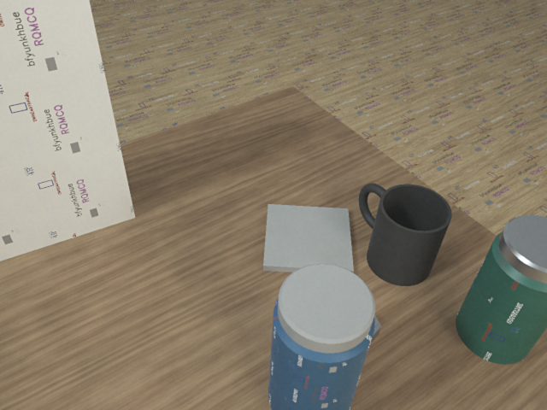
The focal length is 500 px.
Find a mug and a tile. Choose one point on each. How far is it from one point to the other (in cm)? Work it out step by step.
Mug: at (398, 243), depth ≈ 48.3 cm
Tile: at (307, 237), depth ≈ 55.4 cm
Difference in the image plane ≈ 8.3 cm
Depth difference = 55.4 − 48.3 = 7.1 cm
Total distance = √(difference in the image plane² + depth difference²) = √(8.3² + 7.1²) = 10.9 cm
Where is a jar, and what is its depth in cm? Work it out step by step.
Location: (320, 338)
Opposite edges: (271, 335), (370, 341)
Size in pixels = √((370 − 271)² + (341 − 335)²) = 99 px
Physical size ≈ 6.6 cm
Depth = focal length × physical size ÷ size in pixels = 500 × 6.6 ÷ 99 = 33.3 cm
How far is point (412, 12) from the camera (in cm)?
256.8
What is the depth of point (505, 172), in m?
1.640
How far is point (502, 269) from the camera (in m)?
0.395
